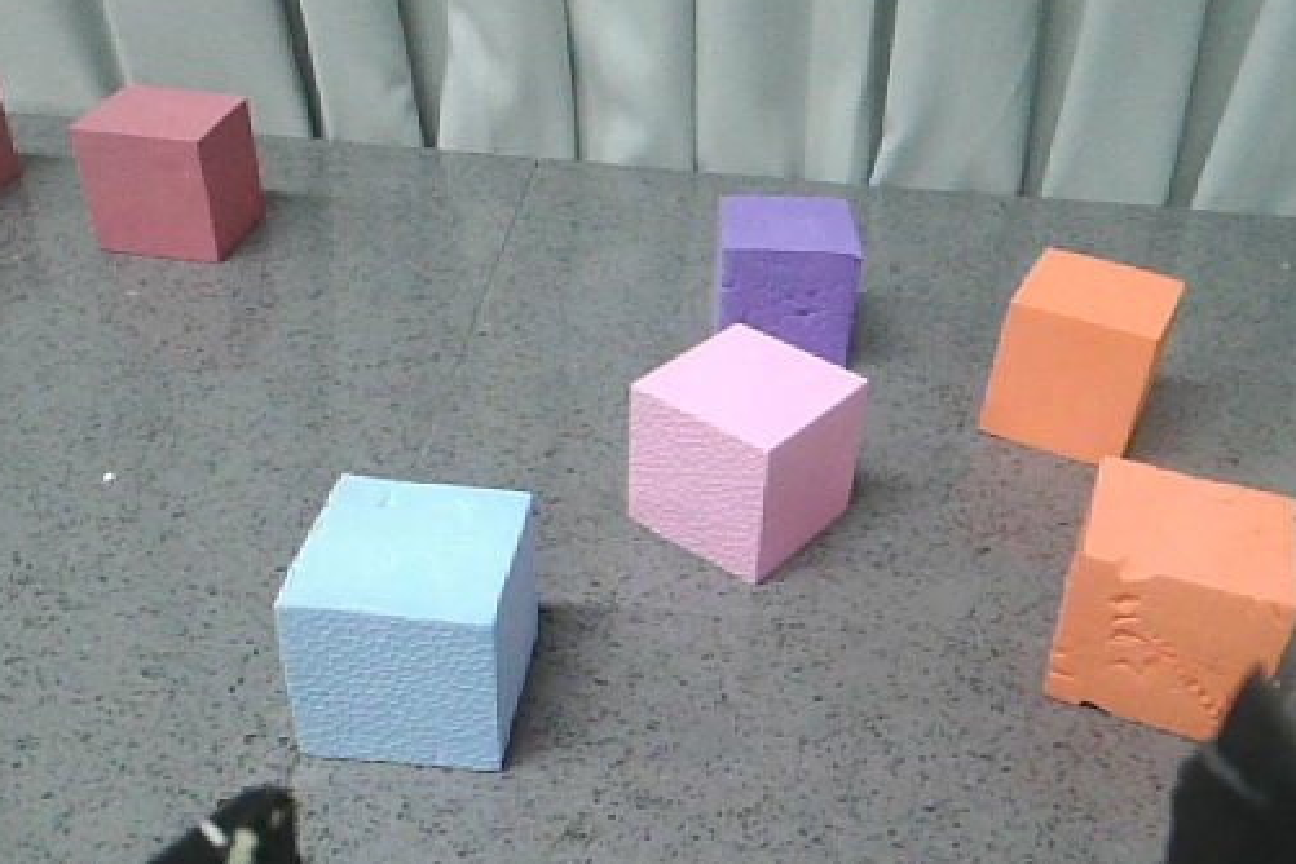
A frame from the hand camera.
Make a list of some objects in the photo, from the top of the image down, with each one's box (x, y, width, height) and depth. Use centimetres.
1. pink cube: [70, 85, 194, 176]; 58.4 cm
2. purple cube: [714, 197, 147, 168]; 54.0 cm
3. orange cube: [980, 248, 205, 215]; 50.3 cm
4. pink cube: [629, 323, 240, 259]; 42.1 cm
5. light blue cube: [274, 473, 264, 298]; 34.3 cm

